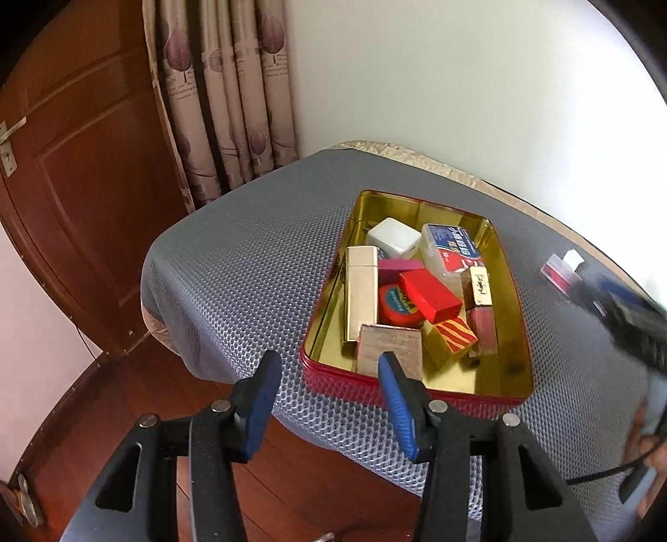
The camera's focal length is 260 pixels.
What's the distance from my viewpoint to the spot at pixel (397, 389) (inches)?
I'd say 3.5 inches.
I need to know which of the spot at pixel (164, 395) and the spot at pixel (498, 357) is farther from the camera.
Looks like the spot at pixel (164, 395).
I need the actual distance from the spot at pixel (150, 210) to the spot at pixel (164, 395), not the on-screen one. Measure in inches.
Close to 25.0 inches.
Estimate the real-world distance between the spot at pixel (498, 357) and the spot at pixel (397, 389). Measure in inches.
Around 6.7 inches.
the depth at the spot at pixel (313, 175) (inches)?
About 17.6 inches.
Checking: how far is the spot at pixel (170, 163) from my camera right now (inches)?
23.3 inches.
